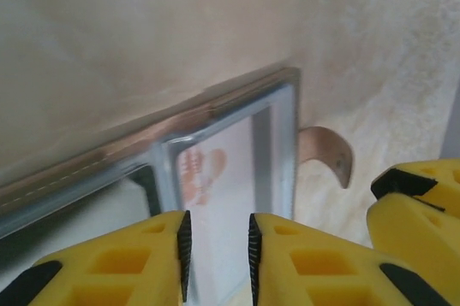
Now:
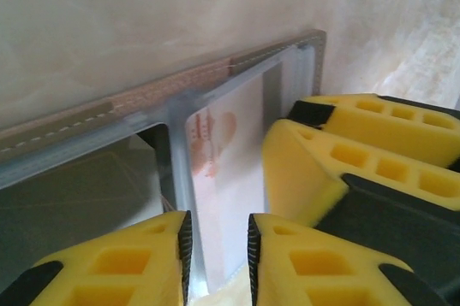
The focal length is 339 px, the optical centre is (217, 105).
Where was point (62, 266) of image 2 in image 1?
on the gripper
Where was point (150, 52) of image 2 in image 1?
[147, 101]
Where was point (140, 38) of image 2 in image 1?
[139, 90]
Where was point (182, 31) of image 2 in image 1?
[174, 81]
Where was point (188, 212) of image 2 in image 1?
on the gripper
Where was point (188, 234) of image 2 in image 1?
on the gripper
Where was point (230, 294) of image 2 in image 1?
out of view
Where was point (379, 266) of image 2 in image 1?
on the gripper
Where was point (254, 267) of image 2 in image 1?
on the gripper
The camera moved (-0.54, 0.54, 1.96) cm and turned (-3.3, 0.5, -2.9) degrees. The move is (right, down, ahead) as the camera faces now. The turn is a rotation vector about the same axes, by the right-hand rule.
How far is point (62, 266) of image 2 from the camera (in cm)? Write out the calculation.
In image 1: it moves with the camera, so can't triangulate
Depth by eye ~ 6.2 cm
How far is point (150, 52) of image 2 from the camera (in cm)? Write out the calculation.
In image 1: (147, 101)
Lens distortion: small
With the camera's turn undone = (147, 101) rotated by (3.3, -0.5, 2.9) degrees = (145, 78)
Parallax in y = 78 - 52 = 26 px
Pixels from centre = 78 - 105 = -27 px
Depth = (focal length * move down - pixels from centre * move ahead) / parallax = (339 * 0.54 - (-27) * 1.96) / 26 = (183.06 - (-52.92)) / 26 = 235.98 / 26 = 9.1 cm
